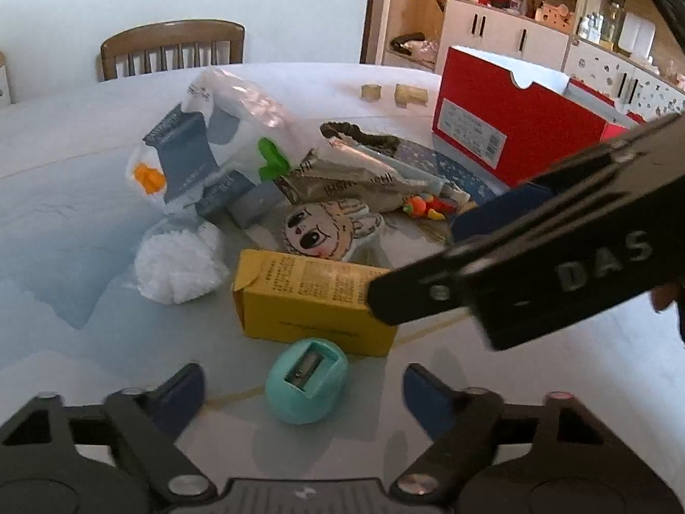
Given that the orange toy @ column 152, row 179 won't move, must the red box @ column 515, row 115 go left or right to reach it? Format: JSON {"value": "left"}
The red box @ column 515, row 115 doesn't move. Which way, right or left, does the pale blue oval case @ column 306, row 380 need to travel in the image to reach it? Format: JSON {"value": "right"}
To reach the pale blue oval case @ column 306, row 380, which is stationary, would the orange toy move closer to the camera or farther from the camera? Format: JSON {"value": "closer"}
